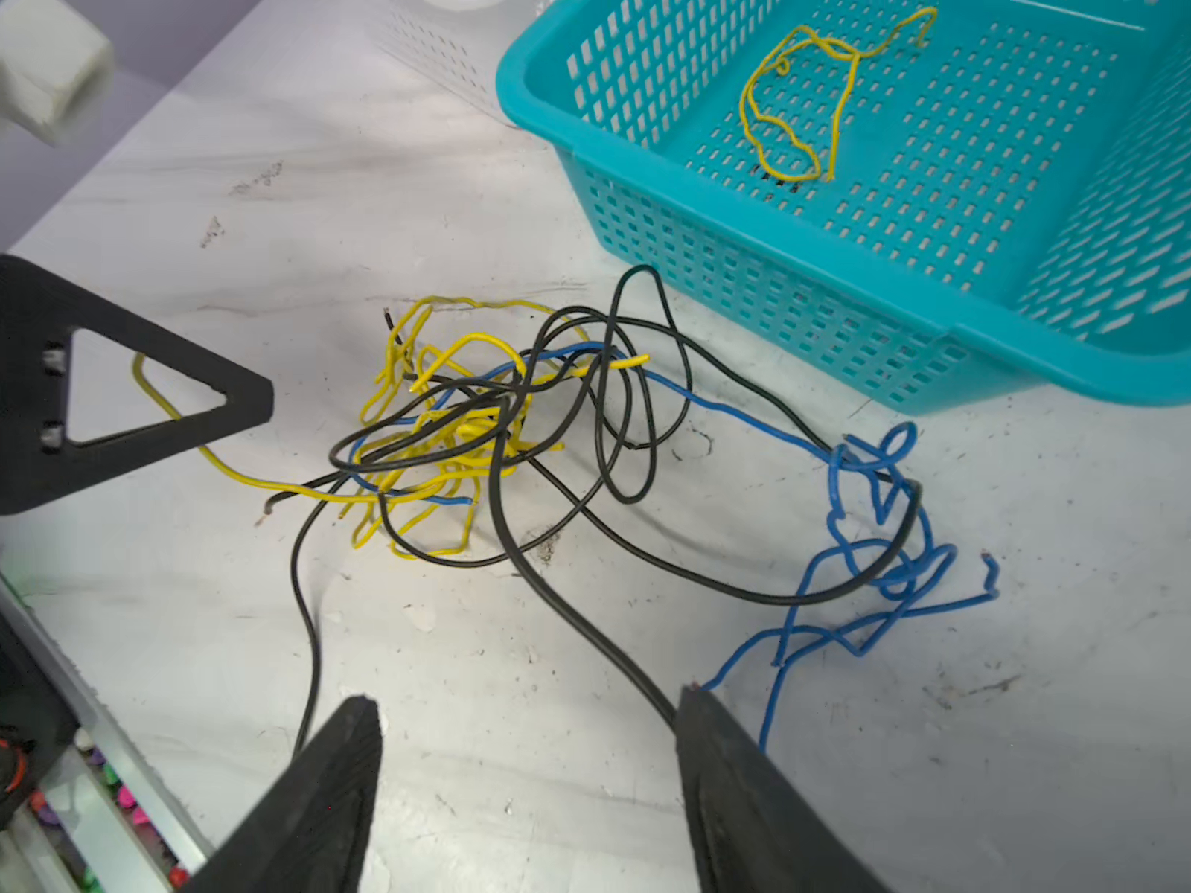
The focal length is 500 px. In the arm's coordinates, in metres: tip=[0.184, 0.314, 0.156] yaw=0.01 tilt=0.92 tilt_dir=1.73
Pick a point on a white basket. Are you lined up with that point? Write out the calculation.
White basket: pixel (429, 45)
Going straight down, the gripper lands at: (581, 699)
Offset right in the image: about -0.073 m
Offset up in the image: about 0.367 m
Image right, in the arm's axes = (cos(yaw), sin(yaw)) = (cos(0.01), sin(0.01)) = (1.000, 0.010)
Image up, in the arm's axes = (-sin(yaw), cos(yaw)) = (-0.010, 1.000)
Move = offset right * image right + offset up * image up = -0.073 * (1.000, 0.010) + 0.367 * (-0.010, 1.000) = (-0.077, 0.366) m
Goal = tip + move = (0.184, 0.314) + (-0.077, 0.366) = (0.107, 0.680) m
Length of the move = sqrt((-0.077)^2 + 0.366^2) = 0.374 m
Lined up (within 0.02 m)? 0.374 >= 0.02, so no
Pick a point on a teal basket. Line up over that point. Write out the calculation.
Teal basket: pixel (1009, 252)
Going straight down, the gripper lands at: (581, 699)
Offset right in the image: about 0.230 m
Offset up in the image: about 0.189 m
Image right, in the arm's axes = (cos(yaw), sin(yaw)) = (cos(0.01), sin(0.01)) = (1.000, 0.010)
Image up, in the arm's axes = (-sin(yaw), cos(yaw)) = (-0.010, 1.000)
Move = offset right * image right + offset up * image up = 0.230 * (1.000, 0.010) + 0.189 * (-0.010, 1.000) = (0.228, 0.191) m
Goal = tip + move = (0.184, 0.314) + (0.228, 0.191) = (0.412, 0.505) m
Length of the move = sqrt(0.228^2 + 0.191^2) = 0.297 m
Lined up to begin with (within 0.02 m)? 0.297 >= 0.02, so no
